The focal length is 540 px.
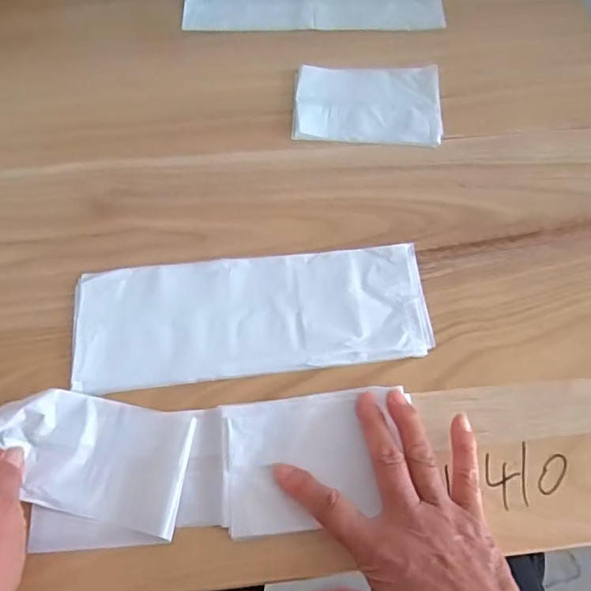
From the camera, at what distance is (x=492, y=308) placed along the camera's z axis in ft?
1.309

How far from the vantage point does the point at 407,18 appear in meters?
0.517

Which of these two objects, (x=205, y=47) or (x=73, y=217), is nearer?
(x=73, y=217)

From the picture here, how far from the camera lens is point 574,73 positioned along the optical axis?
47.4 centimetres

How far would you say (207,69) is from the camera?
0.493m

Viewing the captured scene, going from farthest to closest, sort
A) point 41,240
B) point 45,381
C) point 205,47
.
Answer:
point 205,47 > point 41,240 > point 45,381

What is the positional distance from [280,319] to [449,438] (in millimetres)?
141

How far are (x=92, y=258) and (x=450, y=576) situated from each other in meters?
0.326

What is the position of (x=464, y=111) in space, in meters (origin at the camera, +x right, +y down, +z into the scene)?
(0.148, -0.161, 0.469)

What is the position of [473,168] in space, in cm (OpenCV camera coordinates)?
(14.8, -10.6, 44.9)

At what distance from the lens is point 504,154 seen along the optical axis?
1.479 feet

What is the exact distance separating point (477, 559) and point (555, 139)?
0.339 m

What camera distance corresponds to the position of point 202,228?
432 millimetres

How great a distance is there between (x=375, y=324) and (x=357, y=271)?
4.4 centimetres

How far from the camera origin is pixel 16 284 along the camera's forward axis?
407 mm

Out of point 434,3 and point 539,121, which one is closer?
point 539,121

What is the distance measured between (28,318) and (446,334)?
1.008 ft

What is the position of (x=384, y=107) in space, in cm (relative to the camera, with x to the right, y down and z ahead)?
(7.8, -16.5, 47.4)

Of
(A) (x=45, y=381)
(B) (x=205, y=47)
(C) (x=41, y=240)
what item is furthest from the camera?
(B) (x=205, y=47)

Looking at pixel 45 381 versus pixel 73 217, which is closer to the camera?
pixel 45 381

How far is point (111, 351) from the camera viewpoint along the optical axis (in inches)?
15.17

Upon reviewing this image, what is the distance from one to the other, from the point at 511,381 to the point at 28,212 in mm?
390

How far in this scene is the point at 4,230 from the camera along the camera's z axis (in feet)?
1.389
